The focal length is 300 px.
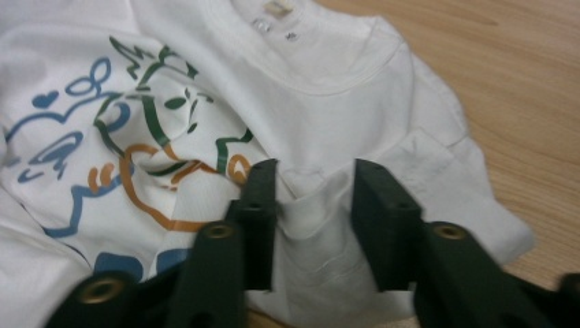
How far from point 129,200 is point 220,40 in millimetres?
98

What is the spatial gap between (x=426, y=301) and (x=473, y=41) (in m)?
0.17

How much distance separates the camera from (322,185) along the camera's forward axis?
10.9cm

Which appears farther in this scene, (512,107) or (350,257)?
(512,107)

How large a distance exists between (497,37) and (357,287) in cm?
16.7

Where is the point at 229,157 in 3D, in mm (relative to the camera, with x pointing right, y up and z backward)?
(-25, 2, -123)

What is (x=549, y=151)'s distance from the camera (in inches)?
5.66

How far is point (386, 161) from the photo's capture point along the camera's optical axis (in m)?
0.12

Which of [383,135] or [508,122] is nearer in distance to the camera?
[383,135]

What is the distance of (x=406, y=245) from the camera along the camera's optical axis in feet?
0.23

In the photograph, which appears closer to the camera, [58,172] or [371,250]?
[371,250]

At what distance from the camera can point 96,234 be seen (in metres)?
0.11

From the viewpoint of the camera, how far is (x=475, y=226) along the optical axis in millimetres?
106

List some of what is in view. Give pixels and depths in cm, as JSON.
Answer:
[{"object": "T-shirt", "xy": [327, 82], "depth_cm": 15.3}]

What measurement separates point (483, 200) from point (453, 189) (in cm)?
1.1

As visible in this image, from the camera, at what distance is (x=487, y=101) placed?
0.509 feet

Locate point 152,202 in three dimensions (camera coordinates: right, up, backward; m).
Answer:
(-0.054, -0.016, -0.117)

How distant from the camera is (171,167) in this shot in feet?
0.42
